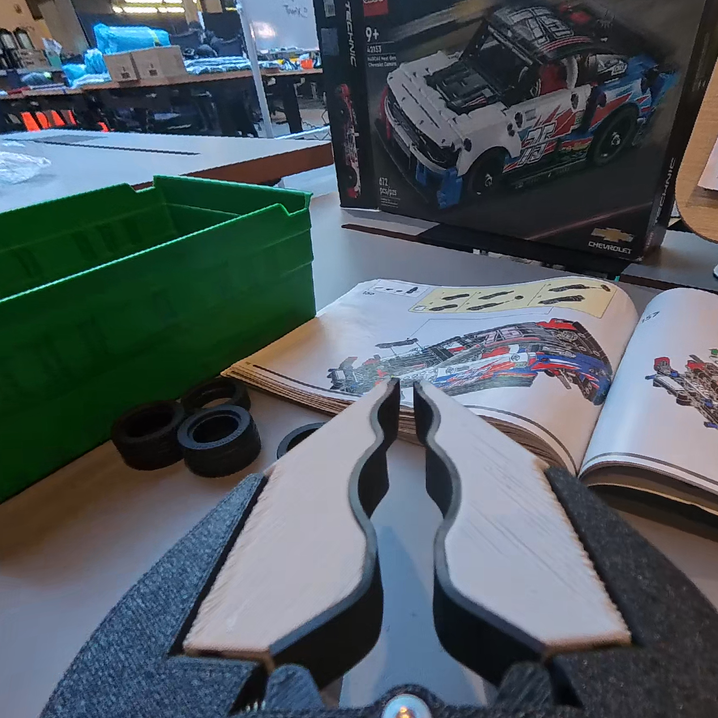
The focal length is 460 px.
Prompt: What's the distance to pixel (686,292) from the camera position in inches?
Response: about 12.1 inches

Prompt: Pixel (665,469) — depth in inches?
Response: about 7.2 inches

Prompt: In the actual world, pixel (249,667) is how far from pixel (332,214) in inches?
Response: about 27.9 inches

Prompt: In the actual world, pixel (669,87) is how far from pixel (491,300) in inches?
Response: about 9.4 inches

